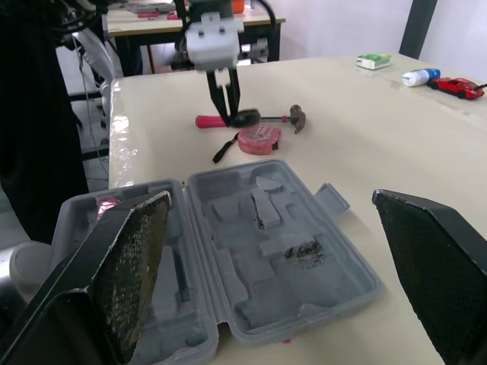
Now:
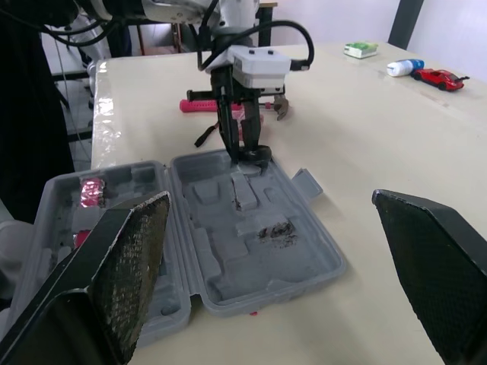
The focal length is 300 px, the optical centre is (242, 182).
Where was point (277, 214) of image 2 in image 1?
[302, 231]
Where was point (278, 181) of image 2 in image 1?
[301, 196]
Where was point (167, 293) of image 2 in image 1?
[191, 321]
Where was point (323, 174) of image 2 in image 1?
[346, 188]
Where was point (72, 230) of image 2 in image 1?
hidden
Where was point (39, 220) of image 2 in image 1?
[56, 242]
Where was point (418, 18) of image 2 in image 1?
[429, 28]
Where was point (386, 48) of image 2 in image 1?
[399, 58]
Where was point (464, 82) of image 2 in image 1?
[484, 90]
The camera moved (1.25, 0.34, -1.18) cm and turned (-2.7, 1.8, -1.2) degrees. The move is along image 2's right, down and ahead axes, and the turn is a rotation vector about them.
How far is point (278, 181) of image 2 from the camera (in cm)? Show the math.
In image 1: (301, 196)
Lens distortion: small
Without the rotation = (301, 196) rotated by (2.7, -1.8, 1.2) degrees = (291, 183)
Shift in x = 291 − 278 = 13 px
Pixels from centre = 291 − 242 = 49 px
Depth = (focal length × move right − pixels from centre × move ahead) ÷ shift = (300 × 1.25 − 49 × (-1.18)) ÷ 13 = (375 − (-57.82)) ÷ 13 = 432.82 ÷ 13 = 33.3 cm
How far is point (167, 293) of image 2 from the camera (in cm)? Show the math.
In image 1: (191, 321)
Lens distortion: small
Without the rotation = (191, 321) rotated by (2.7, -1.8, 1.2) degrees = (180, 304)
Shift in x = 180 − 167 = 13 px
Pixels from centre = 180 − 242 = -62 px
Depth = (focal length × move right − pixels from centre × move ahead) ÷ shift = (300 × 1.25 − (-62) × (-1.18)) ÷ 13 = (375 − 73.16) ÷ 13 = 301.84 ÷ 13 = 23.2 cm
